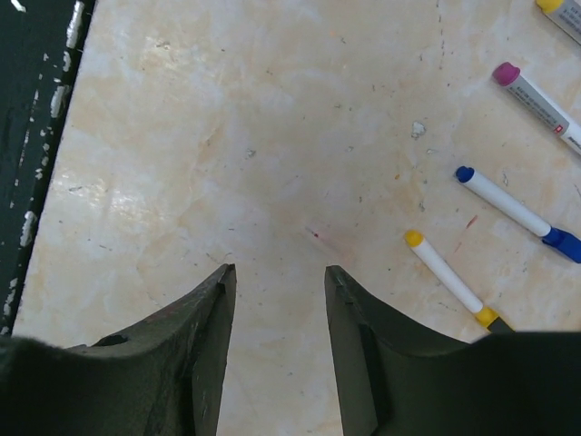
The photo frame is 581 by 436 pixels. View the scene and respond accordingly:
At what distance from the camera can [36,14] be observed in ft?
0.486

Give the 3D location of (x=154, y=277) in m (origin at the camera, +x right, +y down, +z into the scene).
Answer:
(-0.073, 0.031, 0.192)

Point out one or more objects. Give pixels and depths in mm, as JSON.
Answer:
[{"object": "short yellow-ended pen", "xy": [449, 271], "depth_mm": 212}]

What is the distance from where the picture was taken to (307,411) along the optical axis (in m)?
0.234

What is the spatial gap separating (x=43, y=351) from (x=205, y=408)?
6.6 cm

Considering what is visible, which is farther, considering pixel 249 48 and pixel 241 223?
pixel 241 223

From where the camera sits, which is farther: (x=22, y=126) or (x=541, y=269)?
(x=541, y=269)

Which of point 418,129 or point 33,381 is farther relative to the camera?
point 418,129

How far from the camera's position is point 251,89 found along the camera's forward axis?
0.565ft

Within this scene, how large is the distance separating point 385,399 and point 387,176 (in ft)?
0.491

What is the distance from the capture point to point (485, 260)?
222 millimetres

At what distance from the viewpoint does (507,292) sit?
9.13 inches

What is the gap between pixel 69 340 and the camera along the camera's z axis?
0.194 metres

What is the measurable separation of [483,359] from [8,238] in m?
0.208

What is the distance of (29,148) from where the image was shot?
0.163m

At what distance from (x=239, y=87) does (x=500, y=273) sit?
19.6 centimetres

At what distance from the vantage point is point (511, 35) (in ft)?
0.604

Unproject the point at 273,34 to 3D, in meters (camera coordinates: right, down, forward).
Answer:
(-0.008, -0.088, 0.167)
